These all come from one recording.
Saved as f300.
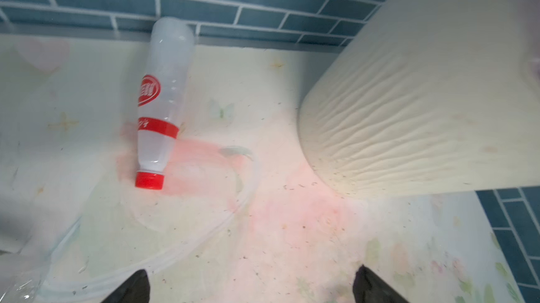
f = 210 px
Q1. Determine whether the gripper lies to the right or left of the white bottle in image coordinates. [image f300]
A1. right

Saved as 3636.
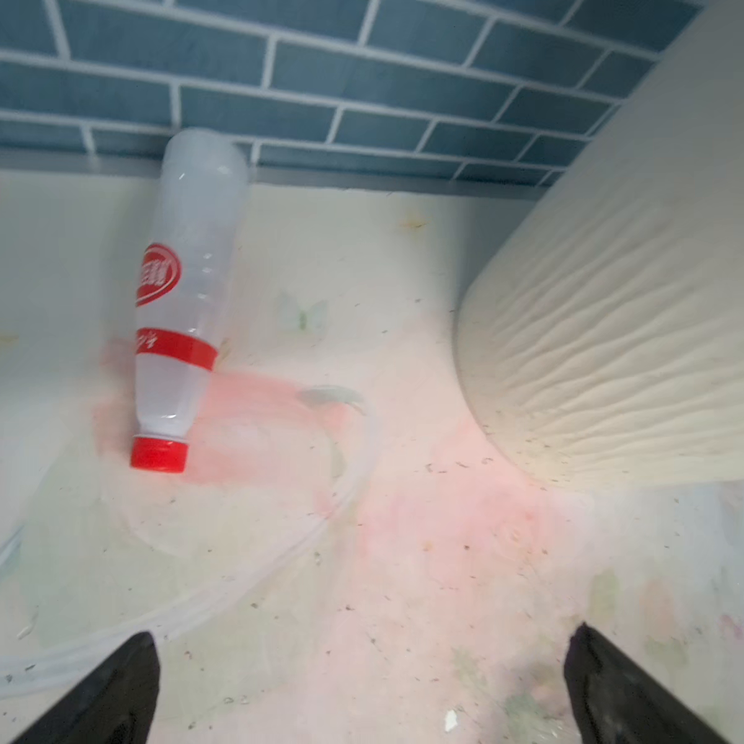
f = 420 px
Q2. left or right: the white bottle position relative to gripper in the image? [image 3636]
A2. left

